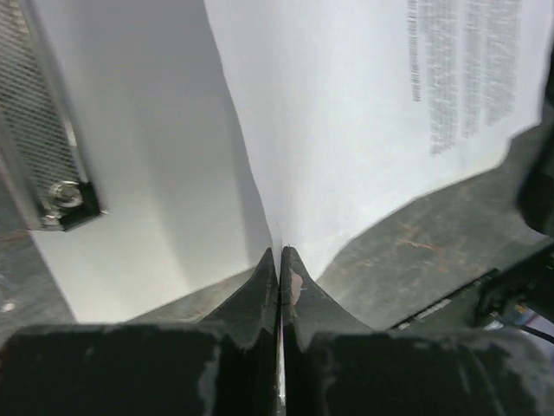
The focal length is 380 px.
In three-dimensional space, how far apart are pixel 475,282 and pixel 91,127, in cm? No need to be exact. ~38 cm
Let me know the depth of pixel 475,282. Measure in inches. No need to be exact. ~15 in
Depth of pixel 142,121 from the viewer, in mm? ~149 mm
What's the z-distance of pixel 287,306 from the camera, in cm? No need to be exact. ~9 cm
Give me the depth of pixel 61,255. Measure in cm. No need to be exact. ~16 cm
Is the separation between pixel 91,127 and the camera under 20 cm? yep
